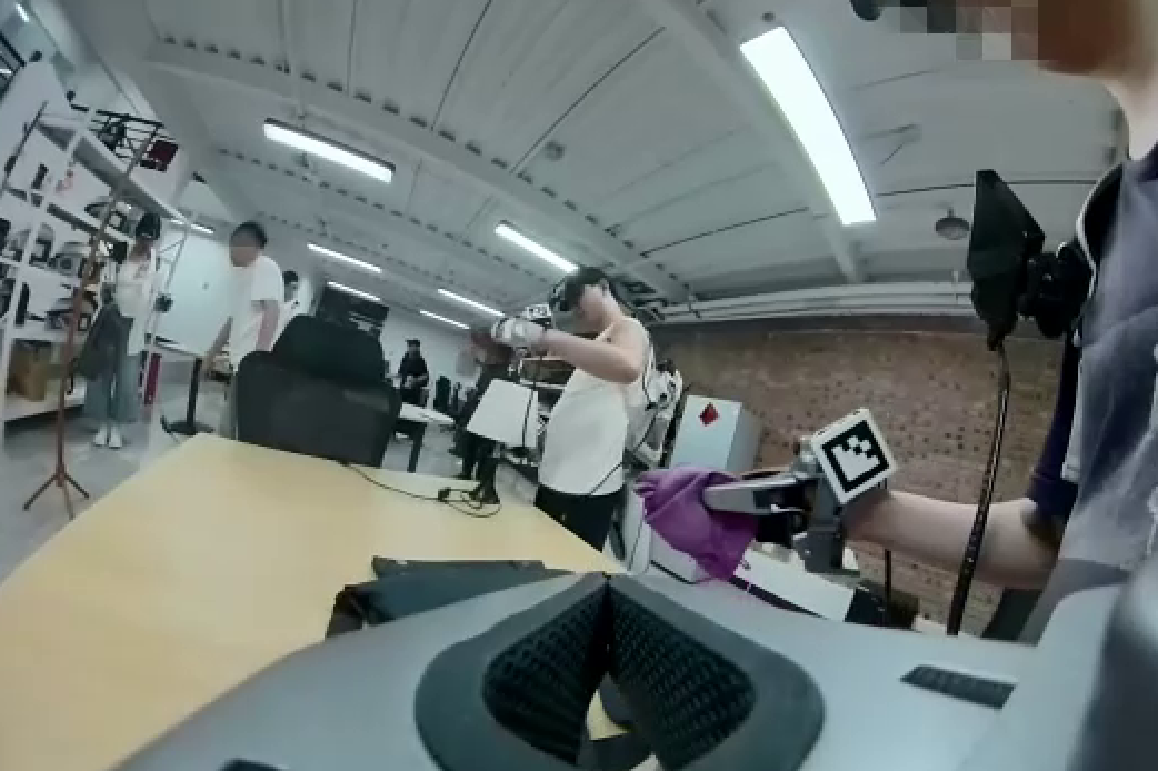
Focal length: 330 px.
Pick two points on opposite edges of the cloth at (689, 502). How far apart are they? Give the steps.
Real span ~ 14.1 cm
Endpoints: (650, 471), (746, 546)
Apparent span = sqrt((746 - 650)**2 + (546 - 471)**2) = 122 px
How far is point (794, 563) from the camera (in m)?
2.283
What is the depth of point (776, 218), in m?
2.177
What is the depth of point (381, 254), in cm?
448.7
